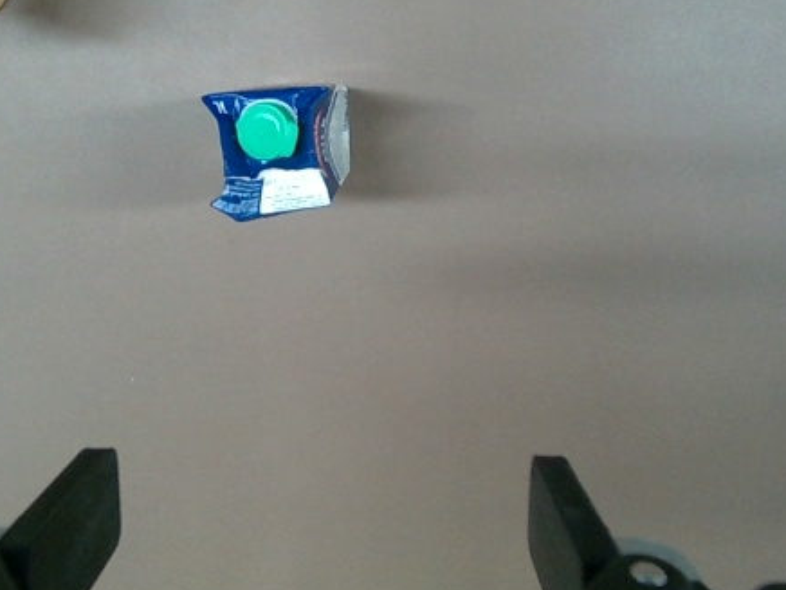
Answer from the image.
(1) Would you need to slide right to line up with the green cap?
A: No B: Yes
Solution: A
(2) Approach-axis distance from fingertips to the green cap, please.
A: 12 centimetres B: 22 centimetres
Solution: B
